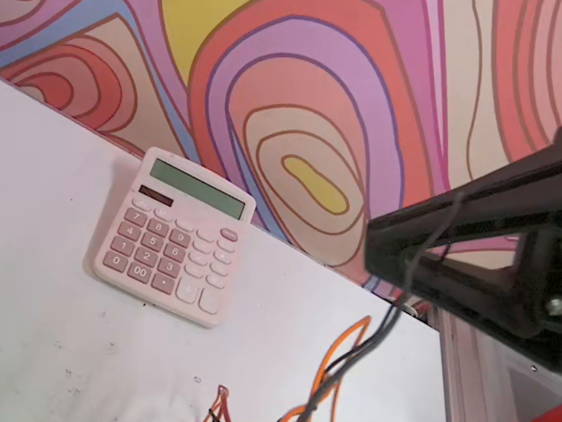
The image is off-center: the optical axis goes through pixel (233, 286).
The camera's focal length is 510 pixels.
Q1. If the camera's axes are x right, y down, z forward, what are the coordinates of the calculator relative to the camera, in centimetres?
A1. (-6.5, -2.4, 45.4)

